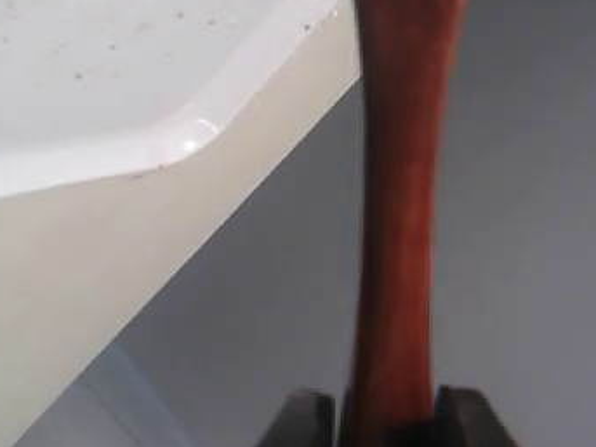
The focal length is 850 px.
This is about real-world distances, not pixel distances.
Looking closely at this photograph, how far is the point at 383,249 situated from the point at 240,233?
0.820 meters

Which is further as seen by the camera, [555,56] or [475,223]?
[475,223]

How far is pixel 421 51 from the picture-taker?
3.51 inches

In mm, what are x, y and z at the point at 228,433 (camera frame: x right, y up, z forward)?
(-79, -241, 1000)

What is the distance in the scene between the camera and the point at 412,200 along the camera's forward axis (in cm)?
9.5

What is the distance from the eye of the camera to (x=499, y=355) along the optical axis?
2.647 feet

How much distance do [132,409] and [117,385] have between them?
35 mm

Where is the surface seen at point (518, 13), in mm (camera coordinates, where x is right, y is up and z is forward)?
(189, 181, 721)

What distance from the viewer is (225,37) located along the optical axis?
37.7cm

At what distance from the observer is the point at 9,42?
10.95 inches

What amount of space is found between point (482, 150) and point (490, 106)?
40 mm

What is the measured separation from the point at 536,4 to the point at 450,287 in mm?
273

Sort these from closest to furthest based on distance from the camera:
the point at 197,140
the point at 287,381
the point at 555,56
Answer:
1. the point at 197,140
2. the point at 555,56
3. the point at 287,381

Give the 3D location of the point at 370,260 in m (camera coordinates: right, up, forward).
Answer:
(0.008, -0.004, 0.098)

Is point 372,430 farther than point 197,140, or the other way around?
point 197,140

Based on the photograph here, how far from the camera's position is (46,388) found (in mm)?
701

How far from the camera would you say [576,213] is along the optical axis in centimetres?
74.1

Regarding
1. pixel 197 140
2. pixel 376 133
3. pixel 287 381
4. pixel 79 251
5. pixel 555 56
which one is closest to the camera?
pixel 376 133

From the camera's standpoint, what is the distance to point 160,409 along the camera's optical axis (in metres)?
1.041

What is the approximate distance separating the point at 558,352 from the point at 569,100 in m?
0.234

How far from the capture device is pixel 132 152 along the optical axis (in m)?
0.406
